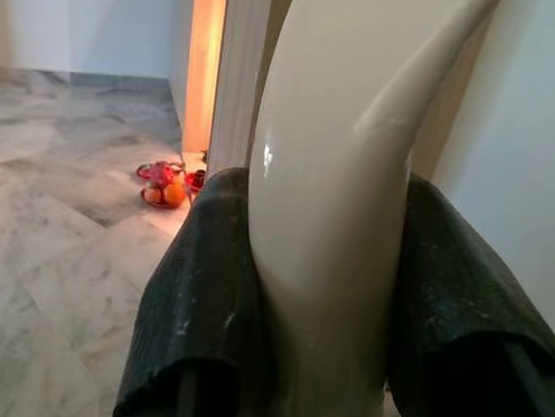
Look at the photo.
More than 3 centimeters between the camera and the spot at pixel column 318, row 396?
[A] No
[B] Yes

[B]

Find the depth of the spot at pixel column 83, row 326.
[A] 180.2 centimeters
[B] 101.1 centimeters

[B]

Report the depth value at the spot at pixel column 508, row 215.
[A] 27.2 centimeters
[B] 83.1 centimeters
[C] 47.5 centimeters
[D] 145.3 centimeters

[B]

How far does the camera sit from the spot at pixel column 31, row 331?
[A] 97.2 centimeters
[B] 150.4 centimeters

[A]

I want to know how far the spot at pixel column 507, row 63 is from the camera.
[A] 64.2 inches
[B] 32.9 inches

[B]

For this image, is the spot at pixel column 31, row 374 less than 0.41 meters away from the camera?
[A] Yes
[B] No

[B]

